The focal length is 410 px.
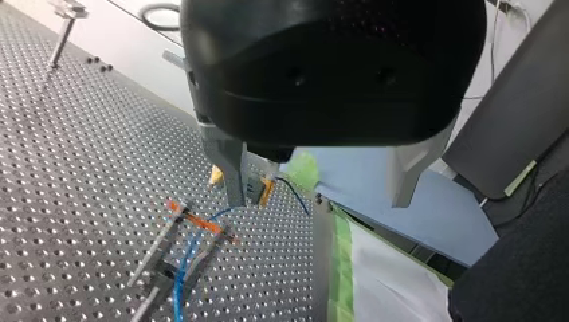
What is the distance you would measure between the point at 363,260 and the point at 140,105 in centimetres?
49.0

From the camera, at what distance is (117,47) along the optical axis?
1.246 metres

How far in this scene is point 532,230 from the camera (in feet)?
2.537

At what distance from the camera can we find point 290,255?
588 millimetres

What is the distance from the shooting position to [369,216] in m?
0.922

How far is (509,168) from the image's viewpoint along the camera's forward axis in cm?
125.9

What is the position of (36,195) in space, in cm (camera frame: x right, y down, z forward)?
(-24.8, 2.1, 40.3)

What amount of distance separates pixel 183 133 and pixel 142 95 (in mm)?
125

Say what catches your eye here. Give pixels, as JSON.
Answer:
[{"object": "blue cable", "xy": [187, 258]}]

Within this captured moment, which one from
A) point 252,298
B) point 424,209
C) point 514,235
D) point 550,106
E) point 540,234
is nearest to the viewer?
point 252,298

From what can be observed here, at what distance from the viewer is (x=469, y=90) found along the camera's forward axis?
146.8cm

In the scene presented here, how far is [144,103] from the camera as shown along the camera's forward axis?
2.494ft

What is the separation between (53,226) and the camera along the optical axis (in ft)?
1.249

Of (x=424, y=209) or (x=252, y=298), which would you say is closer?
(x=252, y=298)

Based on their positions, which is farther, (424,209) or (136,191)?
(424,209)

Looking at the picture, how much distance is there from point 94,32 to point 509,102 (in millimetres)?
1324

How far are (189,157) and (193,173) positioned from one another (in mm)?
50

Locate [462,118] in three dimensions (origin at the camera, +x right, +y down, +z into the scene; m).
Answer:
(0.638, -0.203, 1.507)
